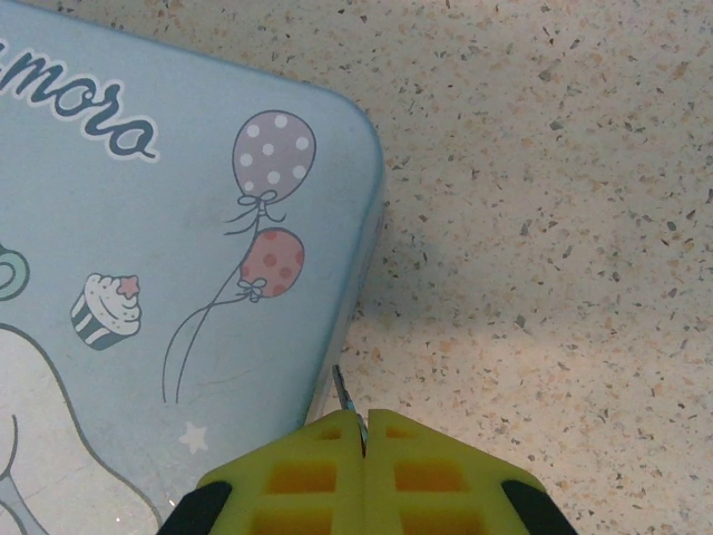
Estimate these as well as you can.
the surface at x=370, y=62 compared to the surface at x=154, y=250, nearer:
surface at x=154, y=250
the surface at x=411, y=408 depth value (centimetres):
15.3
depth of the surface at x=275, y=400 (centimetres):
8.1
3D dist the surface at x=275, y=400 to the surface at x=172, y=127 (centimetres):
5.5
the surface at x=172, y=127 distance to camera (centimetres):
8.1
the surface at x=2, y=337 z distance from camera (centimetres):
8.6
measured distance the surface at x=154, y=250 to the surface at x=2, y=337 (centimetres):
3.7
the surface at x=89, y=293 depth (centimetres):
8.3
